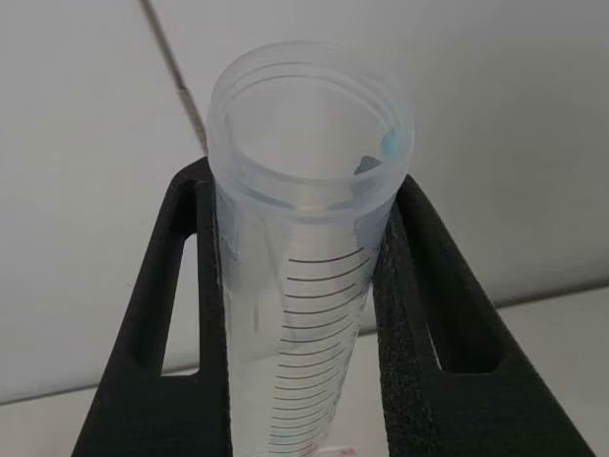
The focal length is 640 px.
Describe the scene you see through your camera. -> Two black gripper fingers are on either side of a translucent, open-topped plastic tube marked with dark graduation lines. Behind it are plain whitish-grey surfaces with a thin dark line running down from the top and another line crossing lower down.
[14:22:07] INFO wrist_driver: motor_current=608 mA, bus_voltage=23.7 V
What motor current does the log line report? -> 608 mA
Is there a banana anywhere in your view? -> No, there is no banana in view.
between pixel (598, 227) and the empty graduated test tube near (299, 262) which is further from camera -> Out of pixel (598, 227) and the empty graduated test tube near (299, 262), the one further from the camera is pixel (598, 227).
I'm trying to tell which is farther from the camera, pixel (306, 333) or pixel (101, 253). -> Out of pixel (306, 333) and pixel (101, 253), the one further from the camera is pixel (101, 253).
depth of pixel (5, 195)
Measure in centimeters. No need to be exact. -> Relative to the camera, pixel (5, 195) sits at a depth of 30cm.
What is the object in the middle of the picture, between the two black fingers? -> It is a clear plastic tube with graduation lines on its side.
